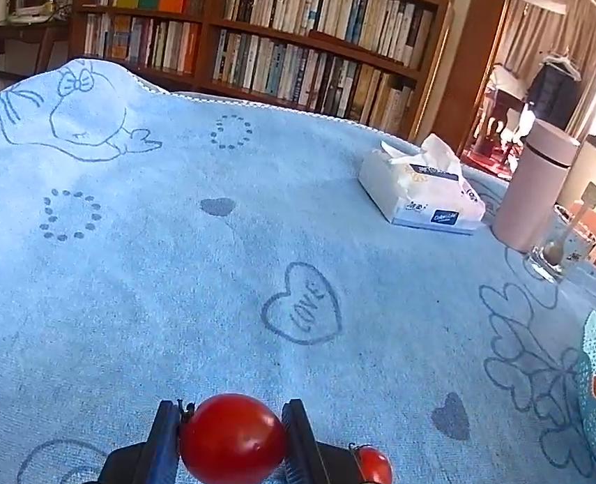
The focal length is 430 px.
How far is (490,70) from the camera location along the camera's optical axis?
4.508 feet

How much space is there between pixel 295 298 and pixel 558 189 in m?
0.376

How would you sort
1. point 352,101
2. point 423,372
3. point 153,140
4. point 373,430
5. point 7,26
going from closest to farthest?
point 373,430 → point 423,372 → point 153,140 → point 352,101 → point 7,26

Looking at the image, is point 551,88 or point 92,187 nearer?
point 92,187

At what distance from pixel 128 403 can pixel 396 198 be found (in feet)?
1.071

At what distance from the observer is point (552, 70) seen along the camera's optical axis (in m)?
3.803

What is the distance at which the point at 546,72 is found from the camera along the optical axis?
3.843 meters

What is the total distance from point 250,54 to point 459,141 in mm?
822

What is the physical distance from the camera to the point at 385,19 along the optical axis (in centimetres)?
127.2

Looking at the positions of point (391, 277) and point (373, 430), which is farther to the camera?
point (391, 277)

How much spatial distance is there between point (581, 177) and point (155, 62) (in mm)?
4021

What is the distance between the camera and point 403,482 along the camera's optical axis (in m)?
0.200

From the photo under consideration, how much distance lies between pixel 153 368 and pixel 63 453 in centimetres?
7.0

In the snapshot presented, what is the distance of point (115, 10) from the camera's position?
163.5 centimetres

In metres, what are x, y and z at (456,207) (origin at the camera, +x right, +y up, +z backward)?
(0.174, 0.041, -0.449)

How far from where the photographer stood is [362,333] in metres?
0.291

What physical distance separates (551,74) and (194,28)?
13.190 feet

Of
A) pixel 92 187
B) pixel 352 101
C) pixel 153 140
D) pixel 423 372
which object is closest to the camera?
pixel 423 372

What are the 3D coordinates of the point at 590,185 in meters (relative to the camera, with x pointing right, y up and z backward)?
(0.399, 0.091, -0.480)

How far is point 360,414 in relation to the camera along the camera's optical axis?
0.231m

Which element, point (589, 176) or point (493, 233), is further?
point (589, 176)

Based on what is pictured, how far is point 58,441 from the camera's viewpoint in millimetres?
161

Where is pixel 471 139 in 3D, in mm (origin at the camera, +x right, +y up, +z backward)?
(662, 400, -1507)
